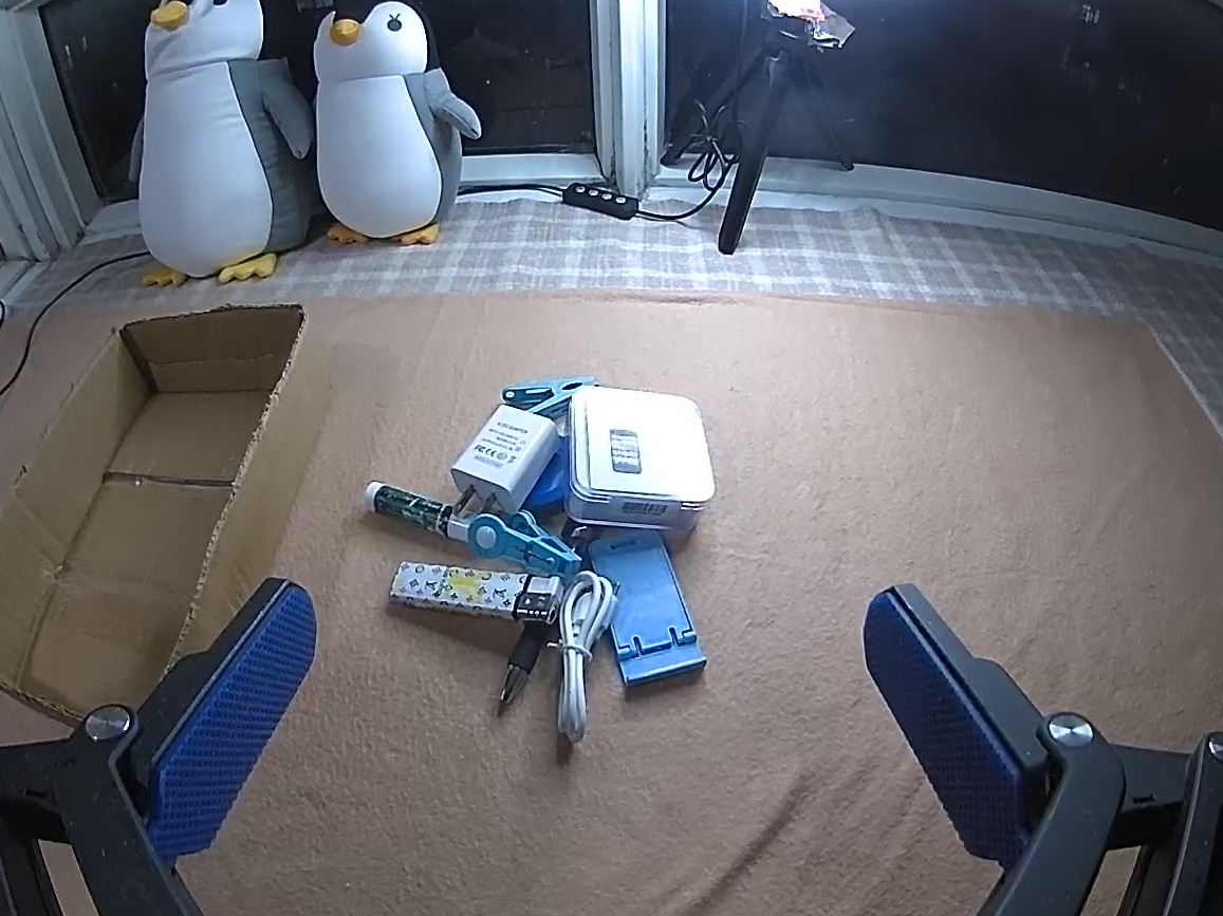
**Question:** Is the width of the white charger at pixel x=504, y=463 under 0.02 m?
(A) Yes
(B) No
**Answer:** B

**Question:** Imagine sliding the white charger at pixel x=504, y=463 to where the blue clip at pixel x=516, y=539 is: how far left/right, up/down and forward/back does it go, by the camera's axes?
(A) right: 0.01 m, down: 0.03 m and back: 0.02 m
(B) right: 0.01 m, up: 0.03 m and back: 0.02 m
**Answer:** A

